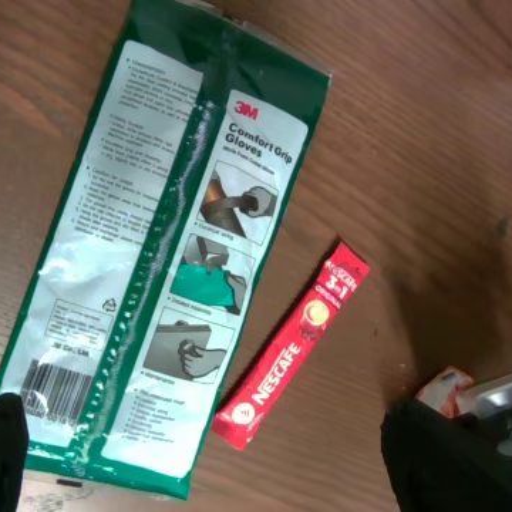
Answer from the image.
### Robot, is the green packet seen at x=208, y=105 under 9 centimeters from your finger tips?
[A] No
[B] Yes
A

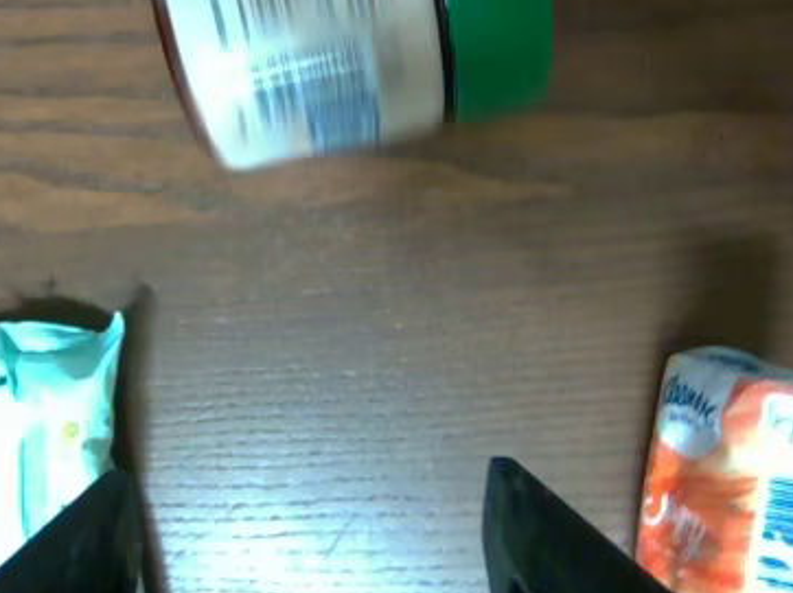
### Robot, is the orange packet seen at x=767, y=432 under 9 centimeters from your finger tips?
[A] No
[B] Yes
A

